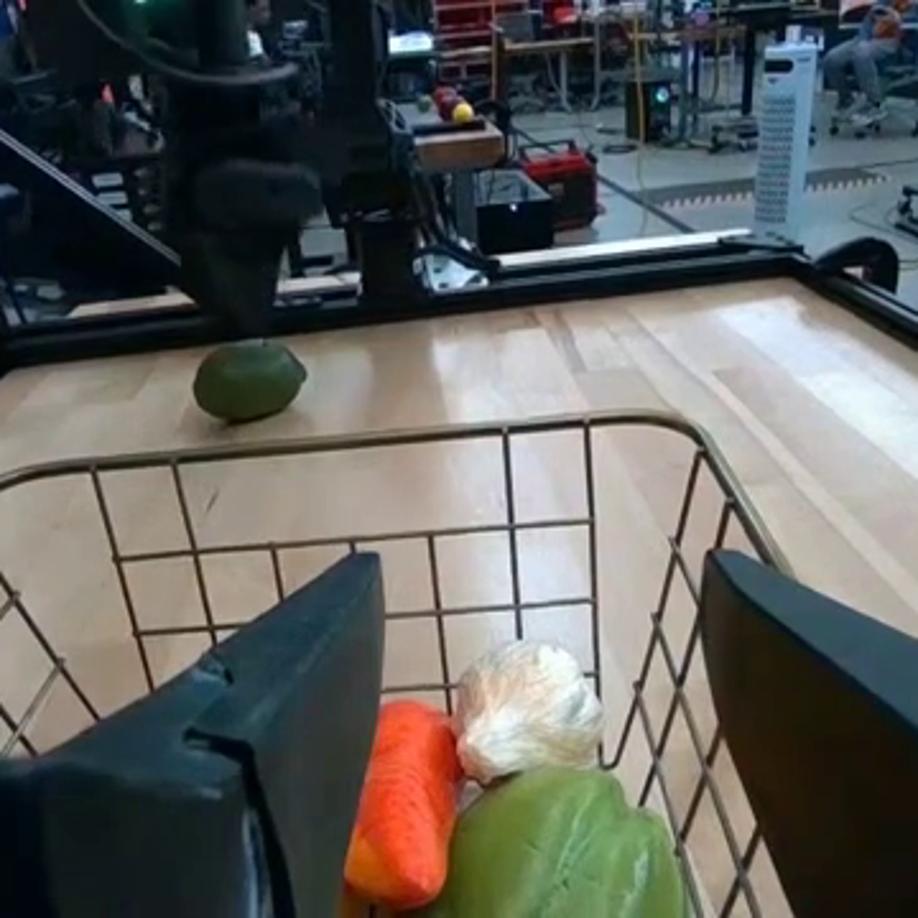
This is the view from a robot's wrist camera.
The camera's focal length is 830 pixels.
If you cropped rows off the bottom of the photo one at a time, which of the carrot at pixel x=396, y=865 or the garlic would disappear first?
the carrot

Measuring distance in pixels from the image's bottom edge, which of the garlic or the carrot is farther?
the garlic

